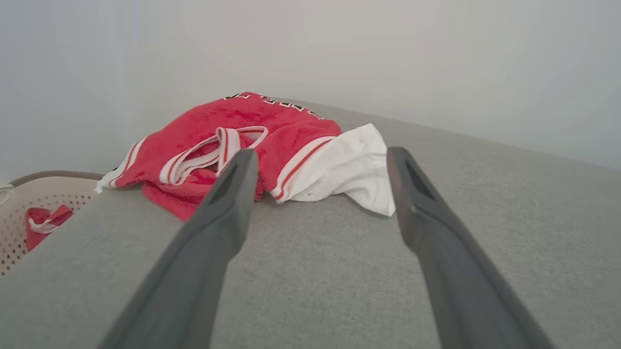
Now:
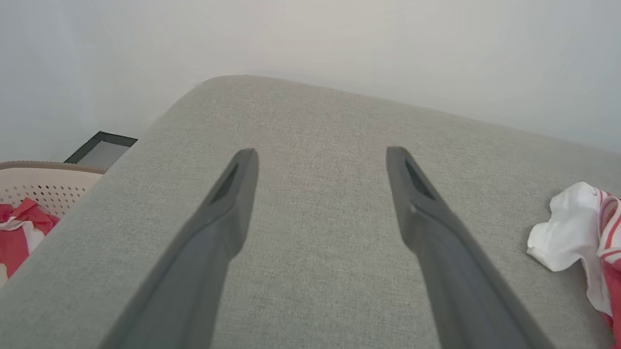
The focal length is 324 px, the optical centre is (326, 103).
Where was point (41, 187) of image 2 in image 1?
[78, 197]
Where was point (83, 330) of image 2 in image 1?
[91, 288]
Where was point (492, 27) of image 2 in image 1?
[506, 52]
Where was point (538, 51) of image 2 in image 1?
[557, 77]
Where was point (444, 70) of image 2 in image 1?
[461, 96]
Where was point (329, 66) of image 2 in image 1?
[348, 92]
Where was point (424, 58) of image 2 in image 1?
[440, 84]
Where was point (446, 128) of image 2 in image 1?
[455, 142]
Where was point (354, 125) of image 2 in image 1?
hidden
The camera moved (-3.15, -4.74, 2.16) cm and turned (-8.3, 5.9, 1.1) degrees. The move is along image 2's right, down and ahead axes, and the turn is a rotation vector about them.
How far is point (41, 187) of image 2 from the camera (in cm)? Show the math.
In image 1: (78, 197)
Lens distortion: too large to triangulate
Depth by eye ≈ 58.4 cm
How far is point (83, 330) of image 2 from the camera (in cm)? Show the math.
In image 1: (91, 288)
Lens distortion: too large to triangulate
Depth by eye ≈ 21.3 cm
